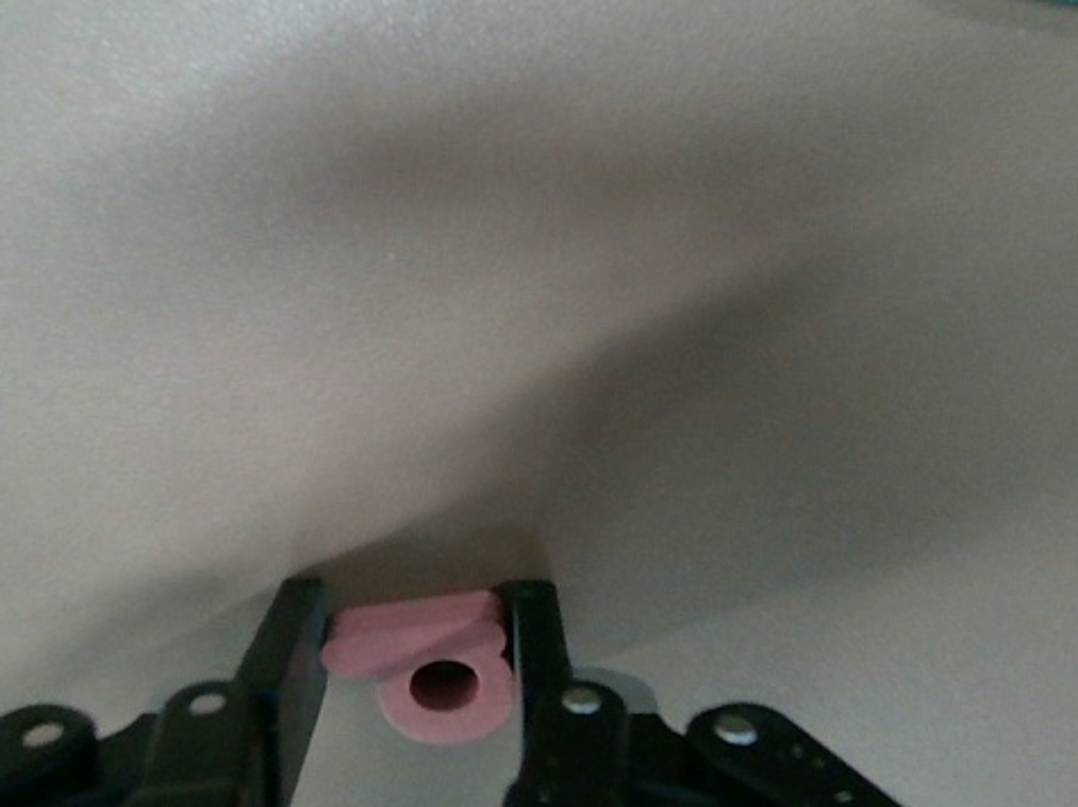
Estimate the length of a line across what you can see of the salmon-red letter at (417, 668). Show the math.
Real span ≈ 2.4 cm
Edges: (408, 602), (428, 742)
Apparent span = sqrt((428 - 408)^2 + (742 - 602)^2) = 141 px
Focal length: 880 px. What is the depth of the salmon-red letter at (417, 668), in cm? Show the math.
Distance = focal length * real span / apparent span = 880 * 2.4 / 141 = 15.0 cm
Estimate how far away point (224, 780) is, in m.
0.094
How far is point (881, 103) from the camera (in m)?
0.132
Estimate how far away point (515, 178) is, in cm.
13.5
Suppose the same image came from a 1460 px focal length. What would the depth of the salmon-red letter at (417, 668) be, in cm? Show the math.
Distance = focal length * real span / apparent span = 1460 * 2.4 / 141 = 24.9 cm
